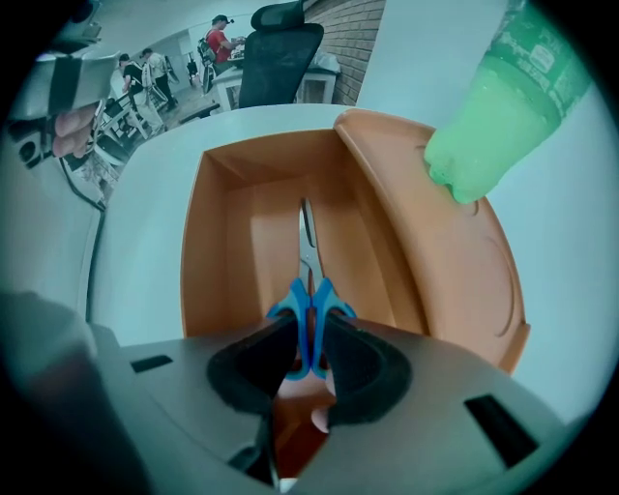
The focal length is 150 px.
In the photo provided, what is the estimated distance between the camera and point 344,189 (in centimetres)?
14.7

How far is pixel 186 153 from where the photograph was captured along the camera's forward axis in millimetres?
174

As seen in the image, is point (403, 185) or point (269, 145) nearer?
point (403, 185)

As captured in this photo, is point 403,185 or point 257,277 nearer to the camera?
point 403,185

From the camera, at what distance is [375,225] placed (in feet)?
0.358

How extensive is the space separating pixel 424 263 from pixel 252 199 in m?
0.151

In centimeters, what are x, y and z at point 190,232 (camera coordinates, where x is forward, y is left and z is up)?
(7.3, 7.1, 0.8)

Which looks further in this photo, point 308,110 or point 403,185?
point 308,110

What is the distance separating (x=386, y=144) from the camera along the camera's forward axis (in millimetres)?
97

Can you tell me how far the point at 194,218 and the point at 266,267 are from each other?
0.066m

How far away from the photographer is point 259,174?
134mm

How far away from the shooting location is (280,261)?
0.122 metres

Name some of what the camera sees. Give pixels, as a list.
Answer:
- green bottle (504, 106)
- orange lid (455, 261)
- scissors (307, 291)

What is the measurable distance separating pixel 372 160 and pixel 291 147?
0.071 metres

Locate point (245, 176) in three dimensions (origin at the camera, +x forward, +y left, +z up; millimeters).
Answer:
(131, 63, 69)

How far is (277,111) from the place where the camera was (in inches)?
9.04

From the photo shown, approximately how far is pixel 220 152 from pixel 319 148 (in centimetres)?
8.8

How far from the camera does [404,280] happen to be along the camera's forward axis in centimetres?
8.2
